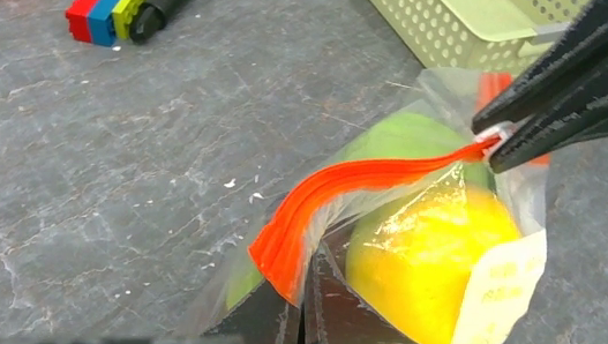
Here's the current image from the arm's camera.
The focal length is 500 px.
> Taking 55 cm as the threshold, is point (208,304) beyond it from the camera? (Y/N)
N
> How far off is the red-orange zipper at (357,188) from whoever took this picture (cm)? Tell me briefly.
That's 13.8 cm.
> Work out how much farther point (149,163) lies from the camera than point (13,305) does. Use cm. Tell me briefly.
Point (149,163) is 8.8 cm farther back.
> Say how far point (578,339) is from the red-orange zipper at (357,188). Use cm. Tell me briefly.
The distance is about 32.0 cm.
> Determine whether point (578,339) is positioned at a distance of less than 20 cm from the camera. (Y/N)
N
